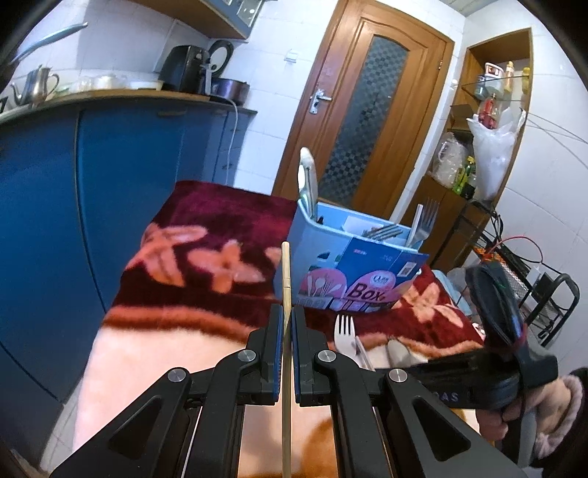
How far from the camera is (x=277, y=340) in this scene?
0.296 feet

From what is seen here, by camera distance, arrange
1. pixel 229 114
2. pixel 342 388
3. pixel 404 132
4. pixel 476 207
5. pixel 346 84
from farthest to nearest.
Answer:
pixel 404 132 → pixel 346 84 → pixel 229 114 → pixel 476 207 → pixel 342 388

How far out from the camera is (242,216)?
399 millimetres

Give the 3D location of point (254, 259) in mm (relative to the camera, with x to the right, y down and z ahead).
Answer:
(-48, 11, 309)

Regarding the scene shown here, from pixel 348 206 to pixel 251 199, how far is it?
3.927 ft

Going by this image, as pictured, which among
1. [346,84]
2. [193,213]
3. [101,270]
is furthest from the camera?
[346,84]

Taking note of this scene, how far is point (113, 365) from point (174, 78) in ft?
3.741

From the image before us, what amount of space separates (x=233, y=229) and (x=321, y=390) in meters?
0.314

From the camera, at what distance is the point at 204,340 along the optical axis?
0.187m

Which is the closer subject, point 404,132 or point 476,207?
point 476,207

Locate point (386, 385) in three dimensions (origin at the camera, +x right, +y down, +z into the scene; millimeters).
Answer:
(33, 46, 63)

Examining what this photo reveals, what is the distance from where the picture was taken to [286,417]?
0.098 metres

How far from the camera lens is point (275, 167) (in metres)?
1.486

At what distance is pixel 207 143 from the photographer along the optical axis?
0.933 meters

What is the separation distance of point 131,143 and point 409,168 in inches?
61.14

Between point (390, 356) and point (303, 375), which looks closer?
point (303, 375)

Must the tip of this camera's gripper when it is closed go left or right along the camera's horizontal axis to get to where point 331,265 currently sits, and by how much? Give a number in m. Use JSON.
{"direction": "right", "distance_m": 0.044}

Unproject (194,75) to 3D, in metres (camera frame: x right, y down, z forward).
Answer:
(-0.448, -0.832, 0.762)

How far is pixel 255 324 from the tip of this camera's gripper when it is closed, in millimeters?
104

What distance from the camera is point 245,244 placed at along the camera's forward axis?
331mm

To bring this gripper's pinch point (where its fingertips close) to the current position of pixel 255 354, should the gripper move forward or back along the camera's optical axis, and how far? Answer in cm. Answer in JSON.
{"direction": "back", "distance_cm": 5.1}

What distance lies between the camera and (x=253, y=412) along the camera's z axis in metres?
0.145

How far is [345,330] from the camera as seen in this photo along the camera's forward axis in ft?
0.799

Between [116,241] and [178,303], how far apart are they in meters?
0.554

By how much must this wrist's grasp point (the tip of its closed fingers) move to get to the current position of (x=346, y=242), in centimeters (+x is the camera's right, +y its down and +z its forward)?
(5.5, -4.4, 8.4)

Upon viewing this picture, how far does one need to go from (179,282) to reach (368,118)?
1.452 meters

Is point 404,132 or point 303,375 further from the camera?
point 404,132
